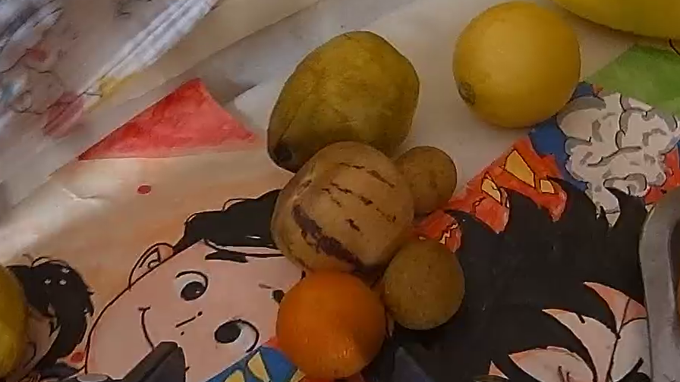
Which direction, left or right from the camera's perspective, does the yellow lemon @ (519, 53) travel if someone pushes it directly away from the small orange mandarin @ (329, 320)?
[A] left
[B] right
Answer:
B
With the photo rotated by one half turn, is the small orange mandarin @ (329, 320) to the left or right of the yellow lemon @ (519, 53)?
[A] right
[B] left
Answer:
A
